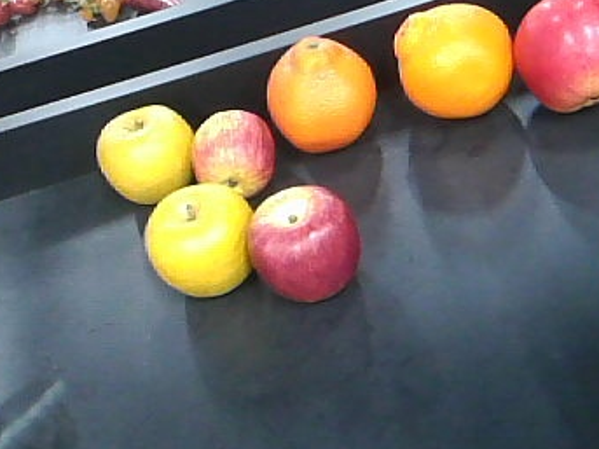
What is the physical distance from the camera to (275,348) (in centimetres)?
59.2

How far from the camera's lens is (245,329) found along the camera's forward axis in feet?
2.007

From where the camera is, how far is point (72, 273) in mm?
708

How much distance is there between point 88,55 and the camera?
2.742 feet

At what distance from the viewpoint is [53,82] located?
85.0cm

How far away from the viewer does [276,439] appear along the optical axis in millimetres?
539

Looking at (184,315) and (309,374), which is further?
(184,315)

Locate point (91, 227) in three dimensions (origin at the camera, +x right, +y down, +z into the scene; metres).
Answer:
(-0.176, 0.003, 0.744)

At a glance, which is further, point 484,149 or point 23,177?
point 23,177

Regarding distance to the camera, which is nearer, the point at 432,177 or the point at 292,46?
the point at 432,177

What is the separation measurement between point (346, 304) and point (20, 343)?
0.252 metres

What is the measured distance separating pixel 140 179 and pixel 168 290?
0.098 metres

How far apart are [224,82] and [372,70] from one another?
0.437 feet

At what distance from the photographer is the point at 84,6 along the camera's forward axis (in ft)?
3.265

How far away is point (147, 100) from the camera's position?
0.759 meters

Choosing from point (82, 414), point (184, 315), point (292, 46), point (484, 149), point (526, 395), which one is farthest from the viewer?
point (292, 46)

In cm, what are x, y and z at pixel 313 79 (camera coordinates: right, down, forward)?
(1.1, -11.5, 68.0)

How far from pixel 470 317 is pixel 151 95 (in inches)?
13.90

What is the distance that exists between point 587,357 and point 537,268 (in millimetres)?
80

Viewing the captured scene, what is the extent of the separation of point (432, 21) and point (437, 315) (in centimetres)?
24.2

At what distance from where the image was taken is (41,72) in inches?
33.12

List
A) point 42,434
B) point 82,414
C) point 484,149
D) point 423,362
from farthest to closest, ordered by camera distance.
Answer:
point 484,149, point 82,414, point 423,362, point 42,434

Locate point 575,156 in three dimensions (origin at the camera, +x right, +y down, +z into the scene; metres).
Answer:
(0.211, -0.052, 0.650)
